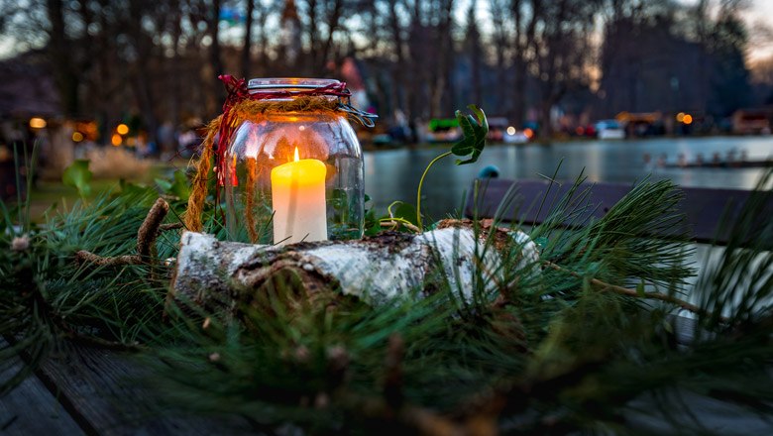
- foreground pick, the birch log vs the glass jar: the birch log
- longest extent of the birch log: 0.32m
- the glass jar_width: 0.16m
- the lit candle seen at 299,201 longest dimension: 0.10m
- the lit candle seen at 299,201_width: 0.06m
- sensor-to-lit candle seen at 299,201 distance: 1.23m
